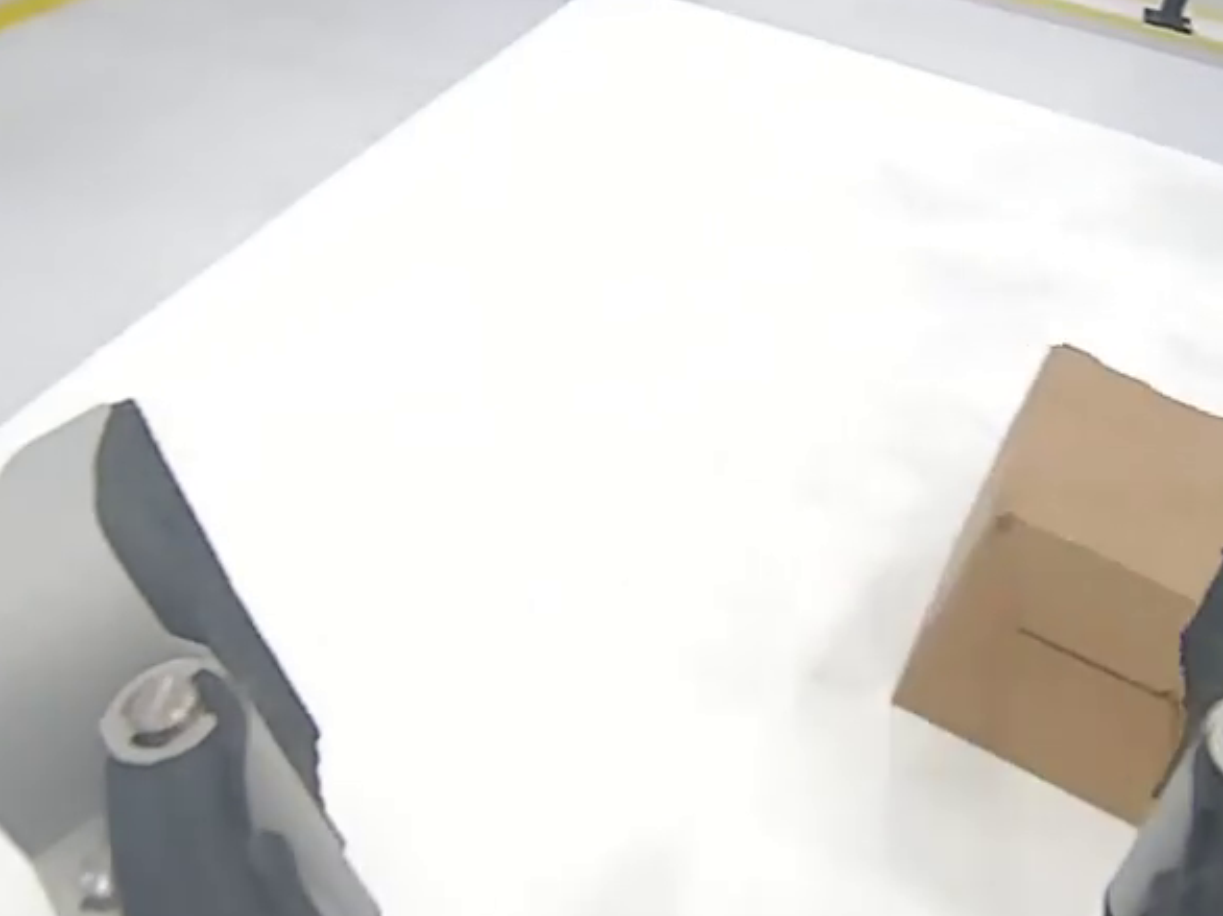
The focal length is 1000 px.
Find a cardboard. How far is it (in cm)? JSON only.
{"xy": [1115, 493], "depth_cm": 24.3}
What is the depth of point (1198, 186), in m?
0.599
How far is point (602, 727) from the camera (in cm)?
25.9
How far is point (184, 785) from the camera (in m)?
0.070
